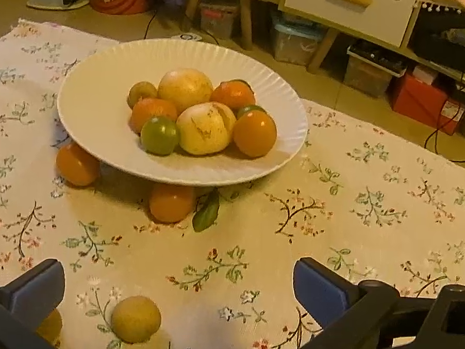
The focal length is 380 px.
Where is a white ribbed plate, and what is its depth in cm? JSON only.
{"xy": [92, 103], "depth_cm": 31.7}
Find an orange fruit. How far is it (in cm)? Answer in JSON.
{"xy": [254, 132], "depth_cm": 27.3}
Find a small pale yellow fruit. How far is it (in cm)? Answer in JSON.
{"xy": [134, 318], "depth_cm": 19.6}
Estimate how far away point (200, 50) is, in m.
0.383
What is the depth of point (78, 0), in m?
1.369
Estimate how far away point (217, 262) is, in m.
0.245
